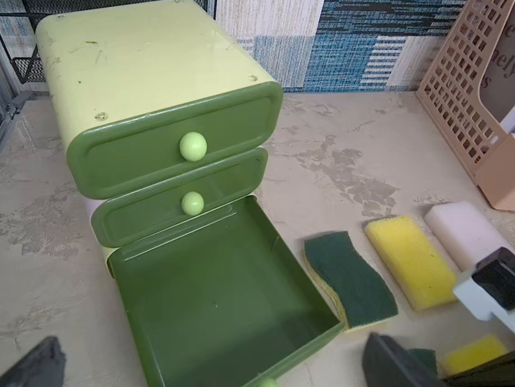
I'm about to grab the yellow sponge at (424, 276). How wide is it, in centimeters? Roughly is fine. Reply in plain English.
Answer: Maybe 7 centimetres.
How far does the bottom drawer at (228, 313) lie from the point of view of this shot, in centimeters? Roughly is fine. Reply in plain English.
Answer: I'd estimate 36 centimetres.
